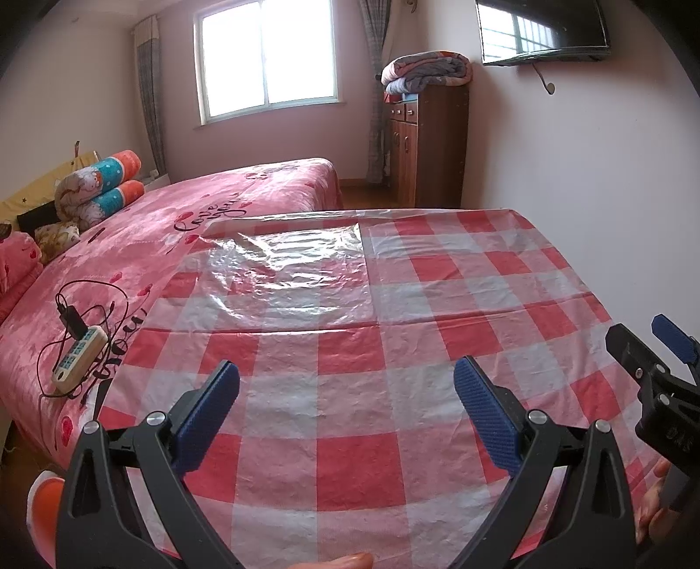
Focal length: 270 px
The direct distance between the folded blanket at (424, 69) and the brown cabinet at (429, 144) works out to 44.8 cm.
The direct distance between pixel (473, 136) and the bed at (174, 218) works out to 151.6 cm.
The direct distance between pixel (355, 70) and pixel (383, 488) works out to 270.1 cm.
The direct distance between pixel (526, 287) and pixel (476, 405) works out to 26.4 cm.
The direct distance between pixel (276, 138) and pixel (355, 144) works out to 76.3 cm.
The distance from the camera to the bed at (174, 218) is 86.2 cm.
